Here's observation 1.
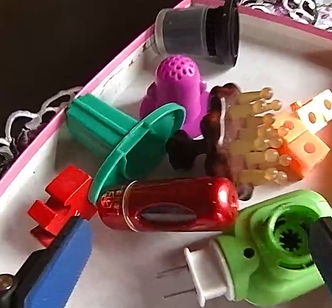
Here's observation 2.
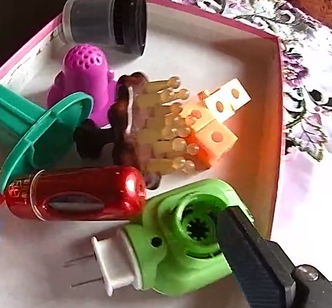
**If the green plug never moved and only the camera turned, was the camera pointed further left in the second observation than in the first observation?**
no

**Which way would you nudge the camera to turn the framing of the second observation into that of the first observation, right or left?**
left

